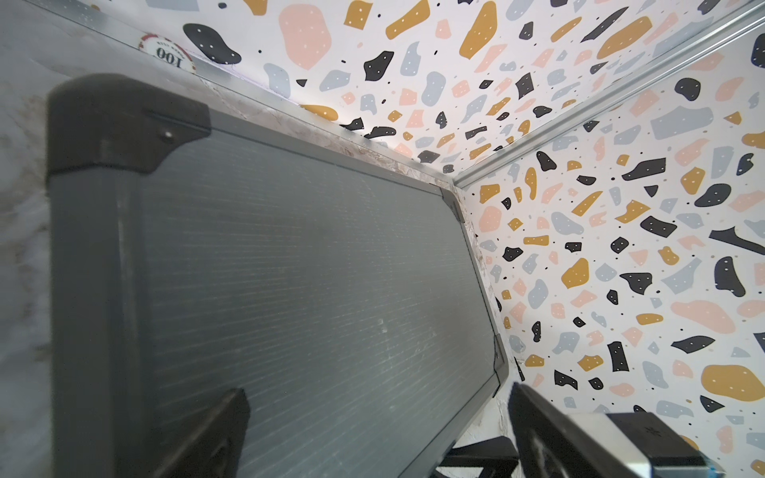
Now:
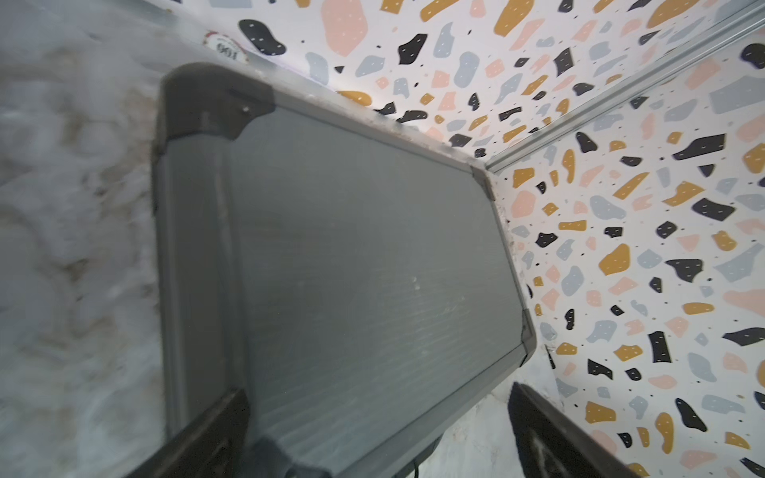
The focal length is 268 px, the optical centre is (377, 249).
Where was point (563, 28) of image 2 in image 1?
[524, 54]
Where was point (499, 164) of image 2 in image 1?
[466, 180]
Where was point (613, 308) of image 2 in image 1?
[576, 320]
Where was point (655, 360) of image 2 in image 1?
[614, 369]
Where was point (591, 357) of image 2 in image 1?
[557, 368]
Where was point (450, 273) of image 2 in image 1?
[421, 307]
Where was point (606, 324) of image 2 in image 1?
[569, 335]
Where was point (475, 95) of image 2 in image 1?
[442, 113]
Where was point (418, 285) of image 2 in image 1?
[386, 327]
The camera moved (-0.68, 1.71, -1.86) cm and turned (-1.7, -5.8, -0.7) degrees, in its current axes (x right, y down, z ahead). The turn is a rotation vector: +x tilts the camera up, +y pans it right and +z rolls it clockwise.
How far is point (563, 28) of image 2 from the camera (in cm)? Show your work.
In image 1: (524, 54)
Lens distortion: small, but non-square pixels can throw off triangulation
Depth ≈ 35.5 cm
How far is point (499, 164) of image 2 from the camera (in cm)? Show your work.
In image 1: (466, 180)
Lens distortion: small
Corrected for the turn = (466, 180) rotated by (1.7, 5.8, 0.7) degrees = (499, 170)
Disparity in y = 170 - 164 = 6 px, too small to triangulate
Depth ≈ 65.2 cm
